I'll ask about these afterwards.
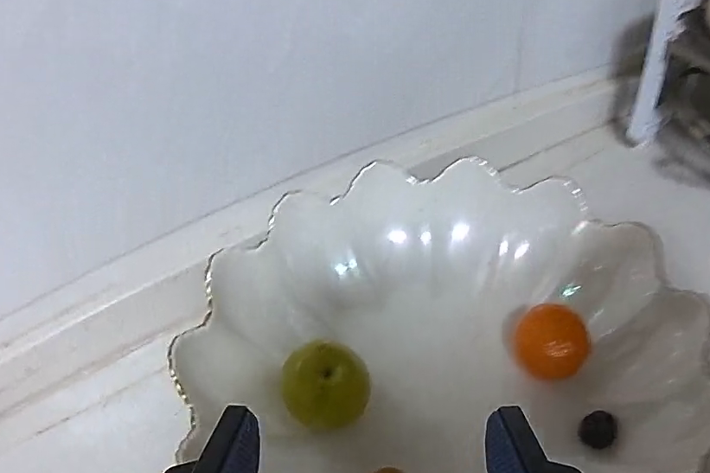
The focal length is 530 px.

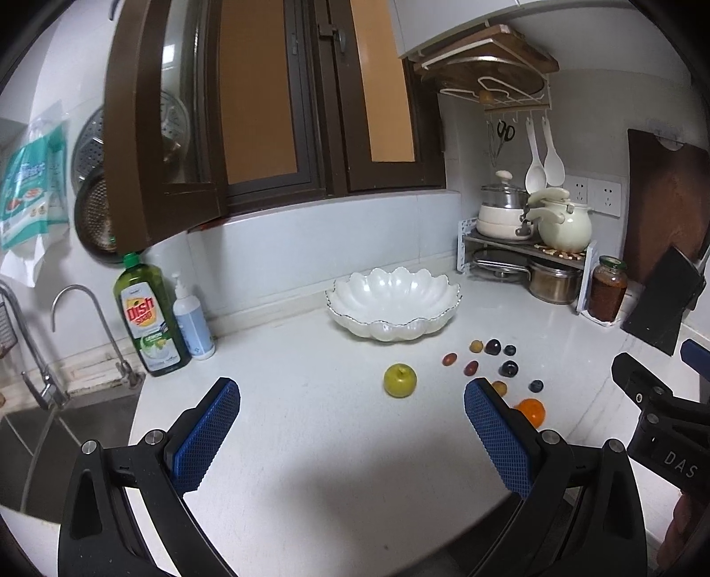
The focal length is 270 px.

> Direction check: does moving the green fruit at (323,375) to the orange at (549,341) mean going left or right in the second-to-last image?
Right.
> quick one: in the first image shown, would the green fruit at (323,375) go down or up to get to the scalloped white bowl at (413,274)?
Up.
